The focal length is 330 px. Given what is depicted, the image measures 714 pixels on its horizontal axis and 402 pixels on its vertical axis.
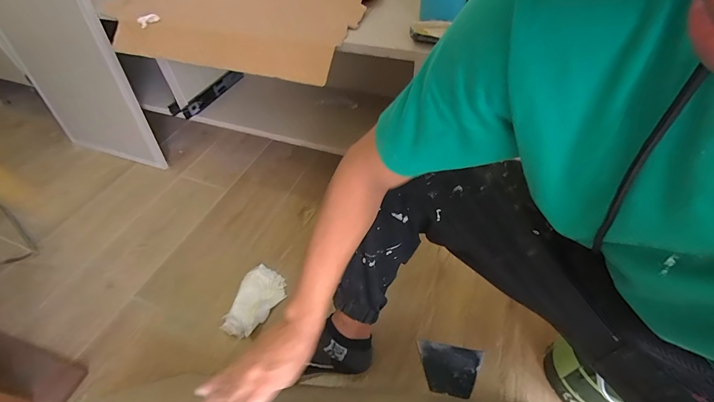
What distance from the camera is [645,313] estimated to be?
305mm

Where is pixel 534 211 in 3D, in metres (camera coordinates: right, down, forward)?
(0.245, 0.014, 0.453)

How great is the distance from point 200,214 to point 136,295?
27.6 cm

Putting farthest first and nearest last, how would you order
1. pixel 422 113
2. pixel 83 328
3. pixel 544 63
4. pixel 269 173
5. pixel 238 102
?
1. pixel 269 173
2. pixel 238 102
3. pixel 83 328
4. pixel 422 113
5. pixel 544 63

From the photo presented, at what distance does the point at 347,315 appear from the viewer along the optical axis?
2.091 ft

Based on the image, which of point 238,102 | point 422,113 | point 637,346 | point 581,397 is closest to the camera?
point 422,113

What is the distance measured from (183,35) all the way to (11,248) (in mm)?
874

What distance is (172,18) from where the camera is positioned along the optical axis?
2.480 feet

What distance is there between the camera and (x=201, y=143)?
1.20 meters

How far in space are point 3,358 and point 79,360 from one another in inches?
6.87

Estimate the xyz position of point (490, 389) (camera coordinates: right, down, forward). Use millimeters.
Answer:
(271, 382, 668)

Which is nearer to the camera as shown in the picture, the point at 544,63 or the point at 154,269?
the point at 544,63

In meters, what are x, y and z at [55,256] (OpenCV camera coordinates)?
(-0.848, 0.156, 0.925)

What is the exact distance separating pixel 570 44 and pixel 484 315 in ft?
2.35

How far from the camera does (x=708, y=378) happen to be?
11.64 inches

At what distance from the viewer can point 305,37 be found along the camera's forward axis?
722 millimetres

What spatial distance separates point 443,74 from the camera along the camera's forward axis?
0.26m

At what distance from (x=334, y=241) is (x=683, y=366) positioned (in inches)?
14.78

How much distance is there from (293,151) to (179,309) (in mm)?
627

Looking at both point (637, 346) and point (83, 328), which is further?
point (83, 328)

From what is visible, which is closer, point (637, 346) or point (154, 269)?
point (637, 346)

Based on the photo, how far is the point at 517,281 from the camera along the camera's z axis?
1.449 feet

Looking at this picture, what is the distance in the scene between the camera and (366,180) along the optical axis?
0.41 metres
